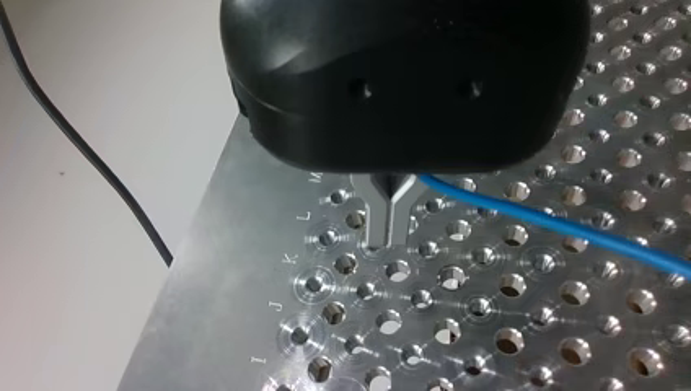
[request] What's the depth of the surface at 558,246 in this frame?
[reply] Approximately 0.178 m
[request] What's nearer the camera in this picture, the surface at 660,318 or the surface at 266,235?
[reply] The surface at 660,318
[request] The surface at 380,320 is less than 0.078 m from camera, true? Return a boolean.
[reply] False
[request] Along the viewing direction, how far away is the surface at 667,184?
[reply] Approximately 0.184 m
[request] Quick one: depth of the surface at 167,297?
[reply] Approximately 0.195 m
